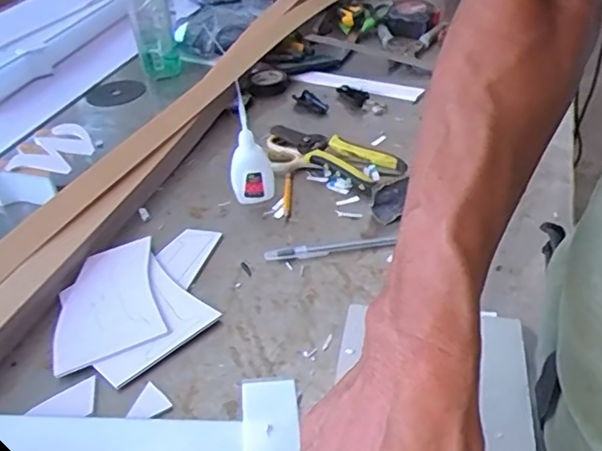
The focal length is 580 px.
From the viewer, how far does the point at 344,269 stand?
0.536m

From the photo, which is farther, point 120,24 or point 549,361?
point 120,24

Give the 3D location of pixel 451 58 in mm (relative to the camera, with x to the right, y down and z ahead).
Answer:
(80, -90, 310)

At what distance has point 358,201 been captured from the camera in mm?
617

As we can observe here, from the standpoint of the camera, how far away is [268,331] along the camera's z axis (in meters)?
0.481

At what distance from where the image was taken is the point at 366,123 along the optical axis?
76.7 centimetres

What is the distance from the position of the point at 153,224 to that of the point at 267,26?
1.549 ft

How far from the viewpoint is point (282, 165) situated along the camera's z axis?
0.672m

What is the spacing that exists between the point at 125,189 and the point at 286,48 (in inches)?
16.24

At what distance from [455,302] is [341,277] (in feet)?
0.906

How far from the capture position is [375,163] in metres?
0.660

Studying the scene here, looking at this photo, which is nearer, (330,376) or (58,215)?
(330,376)

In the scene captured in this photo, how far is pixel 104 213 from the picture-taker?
0.595m

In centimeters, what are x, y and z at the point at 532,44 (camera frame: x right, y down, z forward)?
(11.8, -9.2, 29.5)

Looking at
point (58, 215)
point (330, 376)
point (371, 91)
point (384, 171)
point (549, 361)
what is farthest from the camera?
point (371, 91)

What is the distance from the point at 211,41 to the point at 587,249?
80.5cm

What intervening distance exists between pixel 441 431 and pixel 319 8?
0.938 meters

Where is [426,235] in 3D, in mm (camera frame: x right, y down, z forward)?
(59, 5, 274)

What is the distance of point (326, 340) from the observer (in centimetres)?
46.5

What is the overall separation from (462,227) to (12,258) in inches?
17.27

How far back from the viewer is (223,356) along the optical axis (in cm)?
46.3

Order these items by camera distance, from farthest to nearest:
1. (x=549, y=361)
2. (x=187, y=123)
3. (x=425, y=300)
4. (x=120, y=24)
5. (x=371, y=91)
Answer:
(x=120, y=24) > (x=371, y=91) > (x=187, y=123) > (x=549, y=361) > (x=425, y=300)
